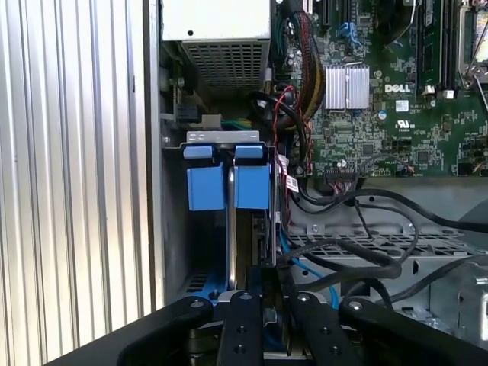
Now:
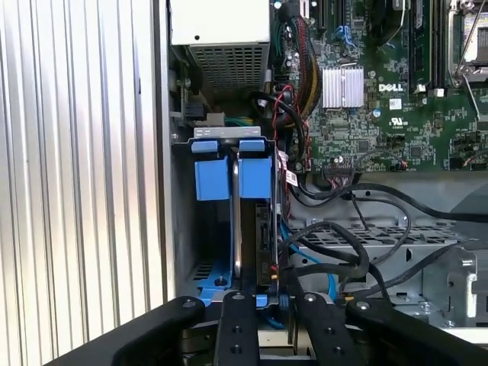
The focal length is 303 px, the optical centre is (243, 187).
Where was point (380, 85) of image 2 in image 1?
[387, 86]
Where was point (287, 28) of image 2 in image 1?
[289, 24]
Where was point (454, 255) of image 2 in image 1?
[467, 271]
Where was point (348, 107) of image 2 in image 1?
[353, 108]
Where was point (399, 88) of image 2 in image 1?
[407, 89]
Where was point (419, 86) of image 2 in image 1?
[428, 87]
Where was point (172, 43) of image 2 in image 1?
[163, 38]
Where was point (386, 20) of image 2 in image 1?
[395, 16]
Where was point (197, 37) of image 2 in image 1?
[190, 33]
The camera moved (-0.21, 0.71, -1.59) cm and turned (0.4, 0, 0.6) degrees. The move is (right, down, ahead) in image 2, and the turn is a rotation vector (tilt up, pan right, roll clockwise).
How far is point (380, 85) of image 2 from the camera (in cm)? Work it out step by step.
Same point in image 1: (387, 86)
Lens distortion: small
Corrected for the turn = (387, 86) rotated by (-0.4, 0, -0.6) degrees = (386, 87)
Parallax in x = 386 - 380 = 6 px, too small to triangulate
Depth by eye ≈ 33.1 cm
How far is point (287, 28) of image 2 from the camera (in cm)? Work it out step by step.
Same point in image 1: (289, 24)
Lens distortion: small
Corrected for the turn = (289, 24) rotated by (-0.4, 0, -0.6) degrees = (287, 26)
Parallax in y = 26 - 28 = -2 px, too small to triangulate
Depth by eye ≈ 32.3 cm
